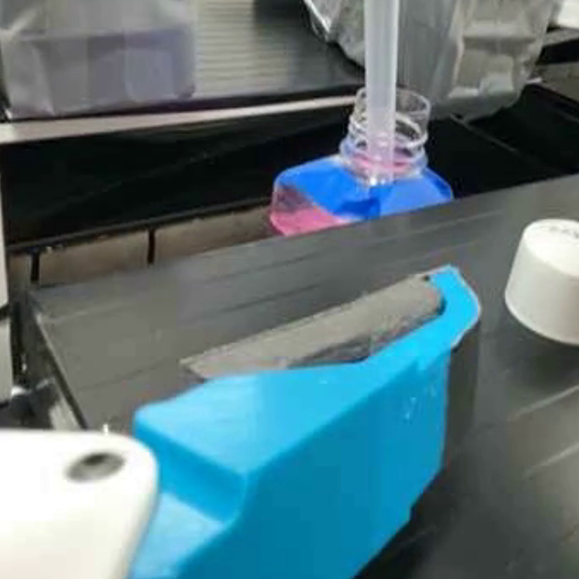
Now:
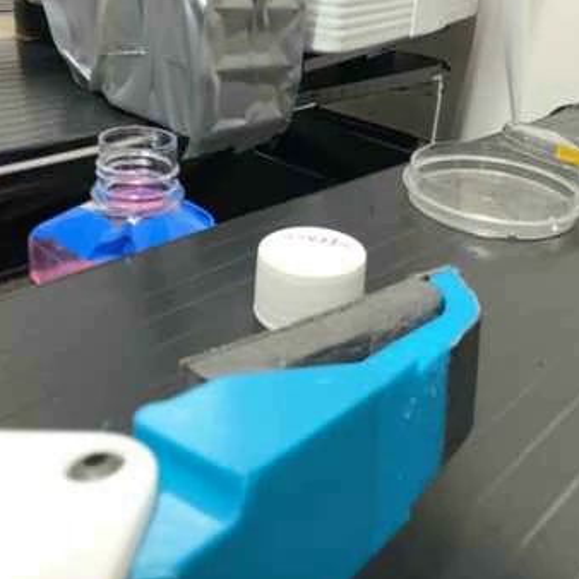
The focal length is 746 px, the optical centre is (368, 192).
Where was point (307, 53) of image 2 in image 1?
[551, 27]
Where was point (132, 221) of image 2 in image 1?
[375, 183]
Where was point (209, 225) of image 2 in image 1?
[449, 198]
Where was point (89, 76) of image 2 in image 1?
[329, 27]
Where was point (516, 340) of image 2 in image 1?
out of view
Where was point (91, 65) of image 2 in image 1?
[332, 17]
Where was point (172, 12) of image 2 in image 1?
out of view
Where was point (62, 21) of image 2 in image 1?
out of view
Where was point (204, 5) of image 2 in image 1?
out of view
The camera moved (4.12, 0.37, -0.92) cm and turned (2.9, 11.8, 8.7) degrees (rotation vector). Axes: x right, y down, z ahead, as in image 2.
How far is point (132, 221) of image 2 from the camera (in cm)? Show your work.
Match in image 1: (375, 183)
Lens distortion: small
Corrected for the turn = (375, 183) rotated by (-2.9, -11.8, -8.7) degrees = (221, 232)
Parallax in x = 221 - 132 = 89 px
Pixels from centre = 221 - 368 = -147 px
Depth = (focal length * move right - pixels from centre * move ahead) / parallax = (746 * 4.12 - (-147) * (-0.92)) / 89 = (3073.52 - 135.24) / 89 = 2938.28 / 89 = 33.0 cm
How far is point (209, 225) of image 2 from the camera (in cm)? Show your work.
Match in image 1: (449, 198)
Lens distortion: small
Corrected for the turn = (449, 198) rotated by (-2.9, -11.8, -8.7) degrees = (298, 235)
Parallax in x = 298 - 209 = 89 px
Pixels from centre = 298 - 368 = -70 px
Depth = (focal length * move right - pixels from centre * move ahead) / parallax = (746 * 4.12 - (-70) * (-0.92)) / 89 = (3073.52 - 64.4) / 89 = 3009.12 / 89 = 33.8 cm
